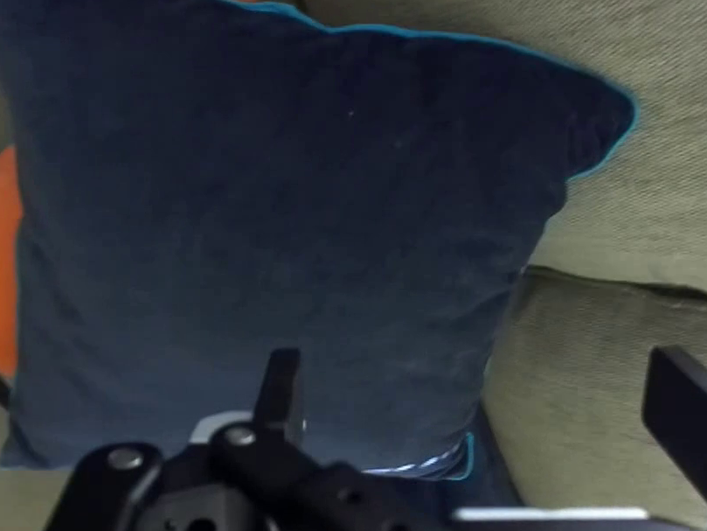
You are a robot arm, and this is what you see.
How far into the scene is the point at (336, 336), counting from the camera, in inches? Leave out the unit.
17.4
The point at (65, 492) closer than the point at (383, 302)? True or false?
true
How far from the point at (104, 241) is the point at (65, 492), in inches? Leave out the unit.
13.1
